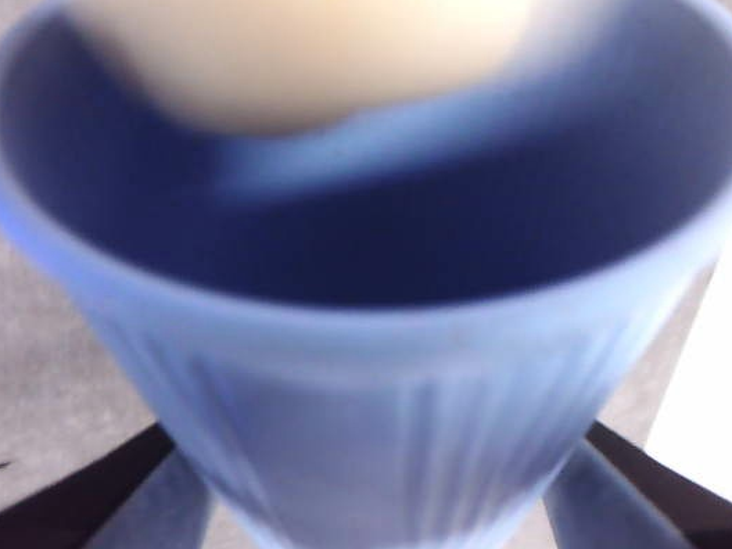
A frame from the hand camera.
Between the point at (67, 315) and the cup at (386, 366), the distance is 17.5 cm.
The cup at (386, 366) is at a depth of 5.3 cm.
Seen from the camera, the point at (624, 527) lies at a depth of 9.1 cm.
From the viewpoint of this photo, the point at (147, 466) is 9.4 cm away.
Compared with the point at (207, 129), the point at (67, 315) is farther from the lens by 9.6 cm.
